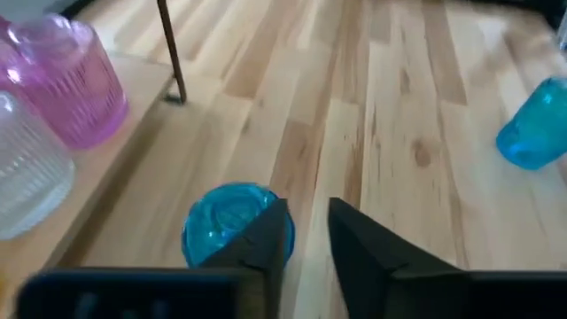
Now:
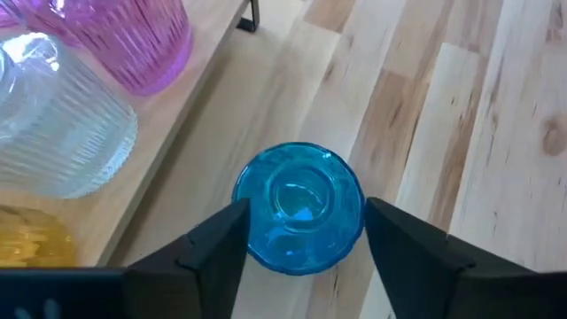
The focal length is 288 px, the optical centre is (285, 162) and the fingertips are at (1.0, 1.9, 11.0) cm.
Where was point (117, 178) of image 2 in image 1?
[51, 217]
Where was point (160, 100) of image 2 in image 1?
[98, 152]
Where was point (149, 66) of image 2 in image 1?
[90, 125]
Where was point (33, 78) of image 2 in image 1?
out of view
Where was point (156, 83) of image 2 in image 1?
[95, 137]
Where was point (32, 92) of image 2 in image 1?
out of view
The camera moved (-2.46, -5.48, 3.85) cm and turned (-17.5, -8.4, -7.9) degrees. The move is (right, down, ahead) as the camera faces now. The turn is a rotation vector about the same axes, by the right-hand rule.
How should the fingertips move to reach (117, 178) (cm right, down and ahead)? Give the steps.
Same point in image 1: (51, 217)
Lens distortion: small
With the camera's turn undone = (51, 217) rotated by (17.5, 8.4, 7.9) degrees = (114, 100)
Shift in y = 100 - 178 = -78 px
Pixels from centre = 100 - 162 = -62 px
Depth = (focal length × move down - pixels from centre × move ahead) / shift = (288 × (-5.48) - (-62) × 3.85) / (-78) = (-1578.24 - (-238.7)) / (-78) = -1339.54 / (-78) = 17.2 cm
Right of the camera = (x - centre x) × depth / focal length = (117 - 285) × 17.2 / 288 = -10.0 cm
Down from the camera = (y - centre y) × depth / focal length = (178 - 162) × 17.2 / 288 = 1.0 cm
From the fingertips = (right, down, depth) - fingertips = (-10.0, 1.0, 17.2) - (1.0, 1.9, 11.0) = (-11.0, -0.9, 6.2) cm
Between the fingers? no
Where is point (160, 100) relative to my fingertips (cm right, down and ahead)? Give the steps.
Same point in image 1: (98, 152)
Lens distortion: small
With the camera's turn undone = (98, 152) rotated by (17.5, 8.4, 7.9) degrees = (152, 42)
Shift in y = 42 - 100 = -58 px
Pixels from centre = 42 - 162 = -120 px
Depth = (focal length × move down - pixels from centre × move ahead) / shift = (288 × (-5.48) - (-120) × 3.85) / (-58) = (-1578.24 - (-462)) / (-58) = -1116.24 / (-58) = 19.2 cm
Right of the camera = (x - centre x) × depth / focal length = (160 - 285) × 19.2 / 288 = -8.3 cm
Down from the camera = (y - centre y) × depth / focal length = (100 - 162) × 19.2 / 288 = -4.1 cm
From the fingertips = (right, down, depth) - fingertips = (-8.3, -4.1, 19.2) - (1.0, 1.9, 11.0) = (-9.3, -6.0, 8.2) cm
Between the fingers? no
